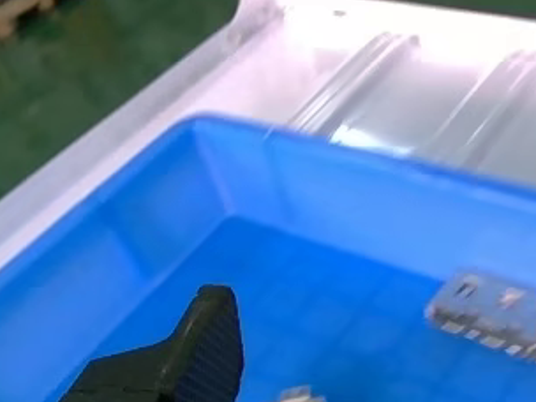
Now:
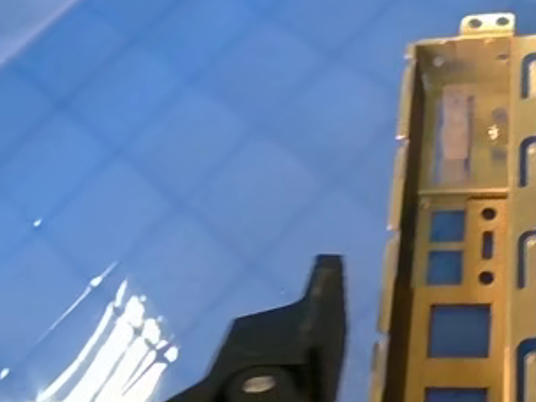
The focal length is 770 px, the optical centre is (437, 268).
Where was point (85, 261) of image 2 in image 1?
out of view
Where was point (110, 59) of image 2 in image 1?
out of view
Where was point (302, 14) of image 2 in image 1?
hidden
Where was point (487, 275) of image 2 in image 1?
out of view
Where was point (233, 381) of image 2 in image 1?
on the gripper
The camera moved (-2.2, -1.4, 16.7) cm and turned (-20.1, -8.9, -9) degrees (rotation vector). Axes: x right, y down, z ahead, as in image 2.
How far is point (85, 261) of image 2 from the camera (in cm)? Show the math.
Match in image 1: out of view, so can't triangulate
Depth by eye ~ 20.9 cm
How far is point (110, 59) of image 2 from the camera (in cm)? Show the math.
Match in image 1: out of view, so can't triangulate
Depth by eye ~ 24.1 cm
